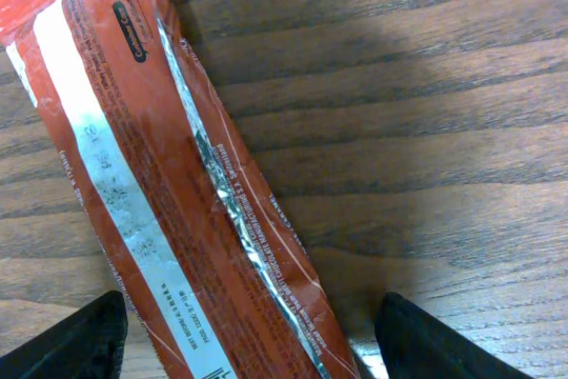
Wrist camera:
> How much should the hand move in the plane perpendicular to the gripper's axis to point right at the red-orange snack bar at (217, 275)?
left by 7 mm, then up by 17 mm
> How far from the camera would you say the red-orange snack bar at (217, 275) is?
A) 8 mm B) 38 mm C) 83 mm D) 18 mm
C)
